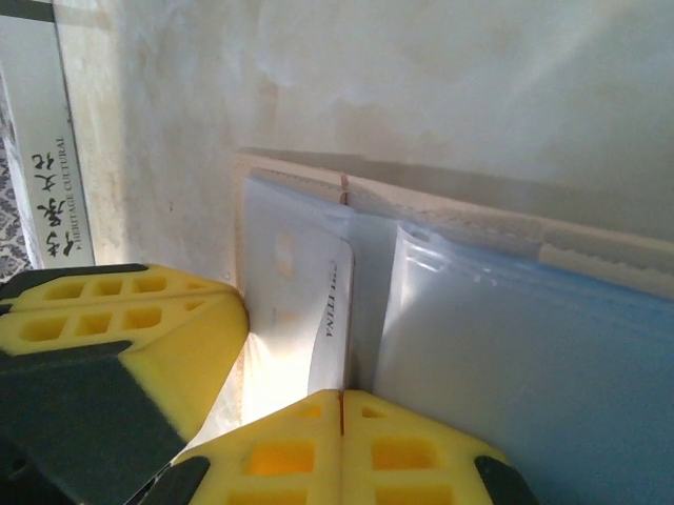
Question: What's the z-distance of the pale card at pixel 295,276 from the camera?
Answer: About 0.121 meters

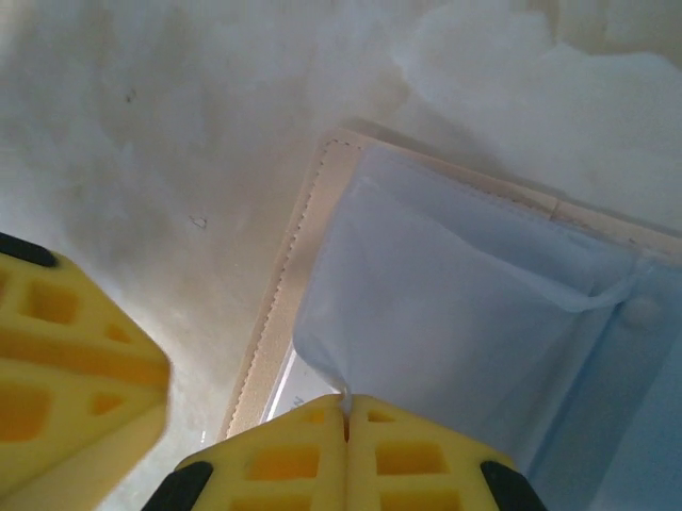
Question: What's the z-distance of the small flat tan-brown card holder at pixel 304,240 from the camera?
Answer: About 0.119 meters

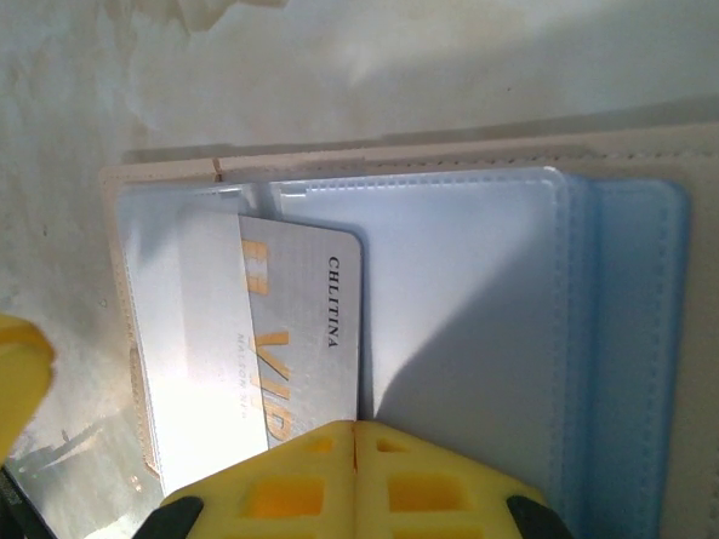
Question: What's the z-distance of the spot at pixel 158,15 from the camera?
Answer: About 0.123 meters

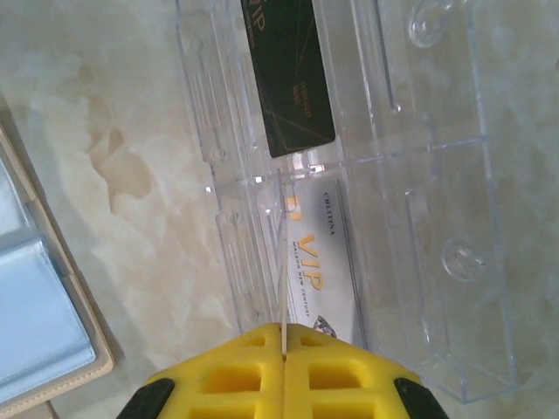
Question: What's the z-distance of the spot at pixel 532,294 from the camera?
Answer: About 0.254 meters

